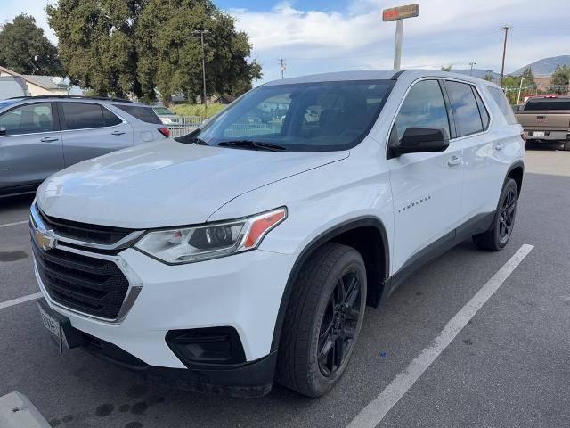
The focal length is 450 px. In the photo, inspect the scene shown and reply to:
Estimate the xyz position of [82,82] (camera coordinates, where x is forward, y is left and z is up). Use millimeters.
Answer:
(39812, 17772, 11523)

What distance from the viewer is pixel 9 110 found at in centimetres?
671

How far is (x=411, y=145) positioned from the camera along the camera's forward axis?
276cm

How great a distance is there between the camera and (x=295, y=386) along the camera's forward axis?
2.35 m

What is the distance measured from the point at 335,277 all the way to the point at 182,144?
1.67m

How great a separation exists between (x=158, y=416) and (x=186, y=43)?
38.1m

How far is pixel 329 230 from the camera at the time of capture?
7.51 feet

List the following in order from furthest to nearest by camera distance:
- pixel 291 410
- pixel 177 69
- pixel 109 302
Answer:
pixel 177 69
pixel 291 410
pixel 109 302

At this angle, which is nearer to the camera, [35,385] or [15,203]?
[35,385]

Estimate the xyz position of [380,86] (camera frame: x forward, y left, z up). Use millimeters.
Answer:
(3211, -677, 904)

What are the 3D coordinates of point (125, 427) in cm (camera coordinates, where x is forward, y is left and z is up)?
(234, 82, -110)

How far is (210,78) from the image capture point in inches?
1572

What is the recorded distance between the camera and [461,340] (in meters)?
3.21

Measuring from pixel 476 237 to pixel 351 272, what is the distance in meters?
2.97

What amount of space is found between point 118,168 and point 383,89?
1829mm

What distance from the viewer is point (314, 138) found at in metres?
2.96

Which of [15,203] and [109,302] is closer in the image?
[109,302]

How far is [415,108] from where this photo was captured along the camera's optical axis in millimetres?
3293

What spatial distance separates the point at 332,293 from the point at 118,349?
1.11 meters

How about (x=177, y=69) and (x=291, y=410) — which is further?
(x=177, y=69)

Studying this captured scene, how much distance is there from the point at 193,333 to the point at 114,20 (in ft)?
136

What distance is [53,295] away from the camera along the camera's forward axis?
93.0 inches

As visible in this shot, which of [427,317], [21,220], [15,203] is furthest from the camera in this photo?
[15,203]
